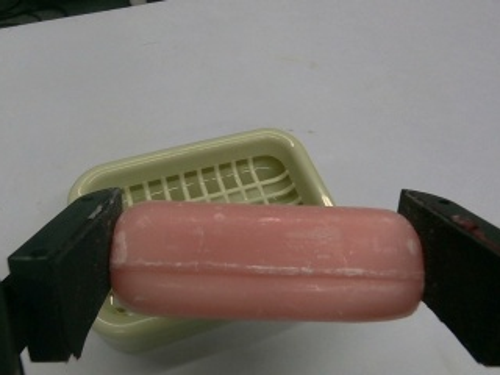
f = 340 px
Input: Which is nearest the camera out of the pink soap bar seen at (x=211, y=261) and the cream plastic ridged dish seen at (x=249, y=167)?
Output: Should be the pink soap bar.
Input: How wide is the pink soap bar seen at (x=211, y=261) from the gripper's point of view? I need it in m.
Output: About 0.026 m.
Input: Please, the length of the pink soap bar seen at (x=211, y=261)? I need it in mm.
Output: Approximately 73 mm.
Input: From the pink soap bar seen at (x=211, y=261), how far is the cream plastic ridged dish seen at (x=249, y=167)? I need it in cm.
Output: Somewhere around 11.8 cm.
